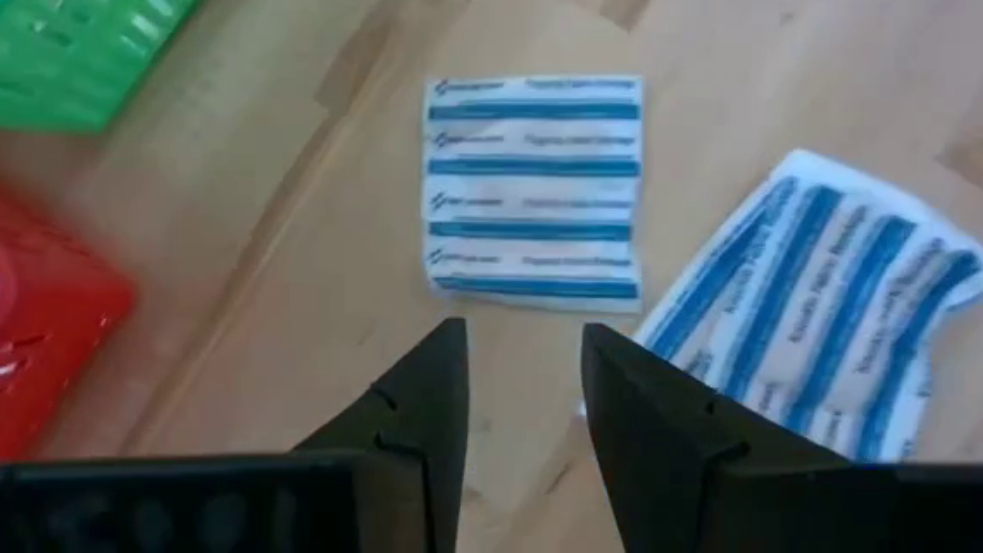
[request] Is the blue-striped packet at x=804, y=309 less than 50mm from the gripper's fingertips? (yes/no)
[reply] no
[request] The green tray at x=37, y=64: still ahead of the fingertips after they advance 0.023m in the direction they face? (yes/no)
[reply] yes
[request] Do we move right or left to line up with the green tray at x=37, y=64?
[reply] Left, judging by the image.
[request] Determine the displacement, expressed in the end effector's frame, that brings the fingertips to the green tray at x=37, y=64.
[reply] It's 112mm to the left, 52mm up and 37mm forward in the gripper's frame.
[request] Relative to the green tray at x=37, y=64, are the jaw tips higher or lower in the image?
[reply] In the image, the jaw tips appear lower than the green tray at x=37, y=64.
